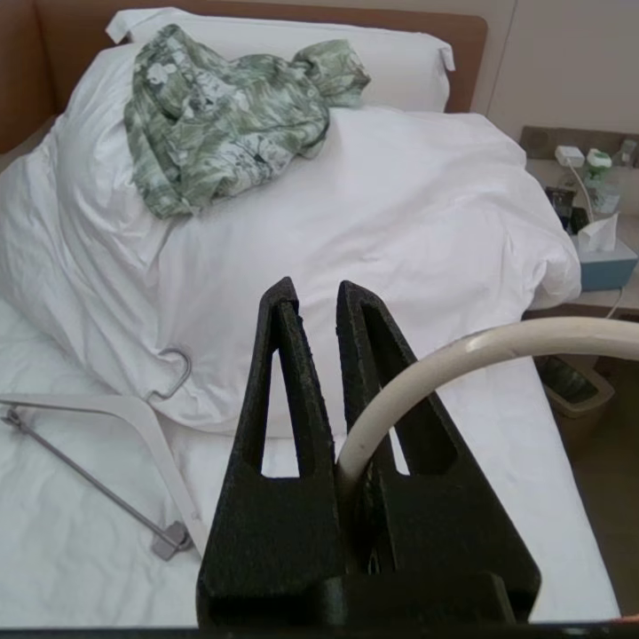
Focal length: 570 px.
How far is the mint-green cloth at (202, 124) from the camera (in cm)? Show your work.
Real size ≈ 30.8 cm
Opposite edges: (124, 117), (325, 136)
Apparent size = sqrt((325 - 124)^2 + (136 - 117)^2) = 202 px
Depth = focal length * real size / apparent size = 570 * 30.8 / 202 = 86.9 cm
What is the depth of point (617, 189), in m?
1.567
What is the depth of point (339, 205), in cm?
87.7
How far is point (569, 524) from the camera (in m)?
0.809
